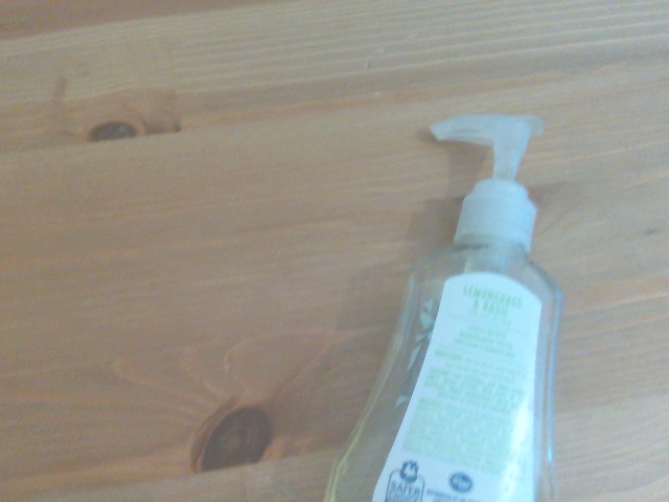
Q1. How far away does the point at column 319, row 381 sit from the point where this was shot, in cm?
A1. Close to 23.6 cm.

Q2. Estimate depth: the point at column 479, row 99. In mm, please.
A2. Estimated at 273 mm.

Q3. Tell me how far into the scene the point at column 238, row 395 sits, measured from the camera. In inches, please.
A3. 9.2 in or so.

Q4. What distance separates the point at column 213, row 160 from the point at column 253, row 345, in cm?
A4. Best guess: 7.9 cm.

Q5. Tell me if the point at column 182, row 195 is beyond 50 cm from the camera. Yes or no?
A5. no

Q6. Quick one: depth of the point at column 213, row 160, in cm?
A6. It's about 26.0 cm away.

